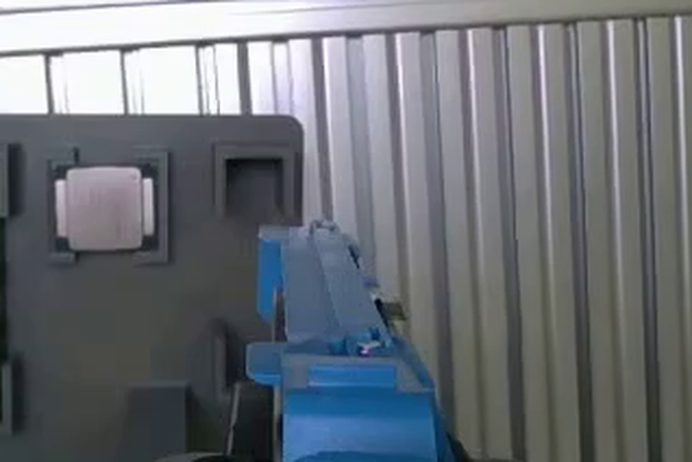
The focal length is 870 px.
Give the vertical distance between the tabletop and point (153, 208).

1.9 cm

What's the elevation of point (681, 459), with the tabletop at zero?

0.0 cm

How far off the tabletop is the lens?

45.9 cm

